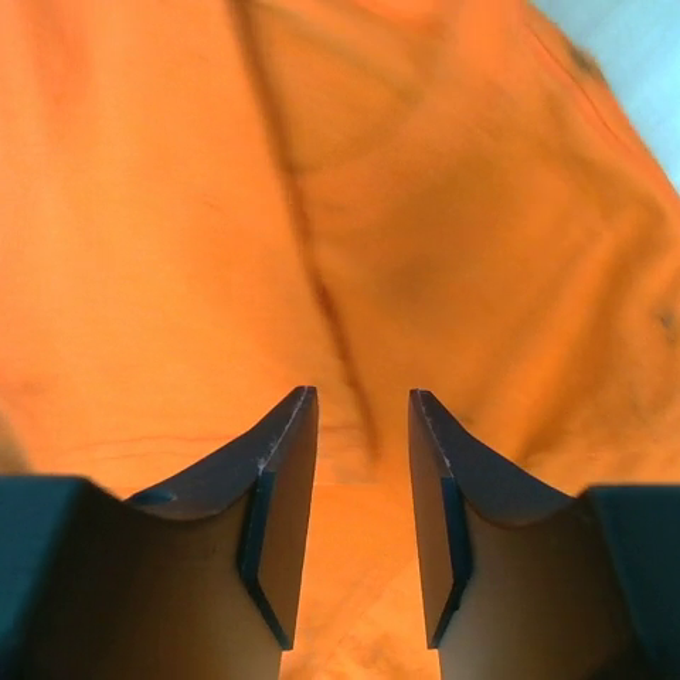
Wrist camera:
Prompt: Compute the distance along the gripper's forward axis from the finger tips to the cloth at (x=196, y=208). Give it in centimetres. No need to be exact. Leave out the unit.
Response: 7

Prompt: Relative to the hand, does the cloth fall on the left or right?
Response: left

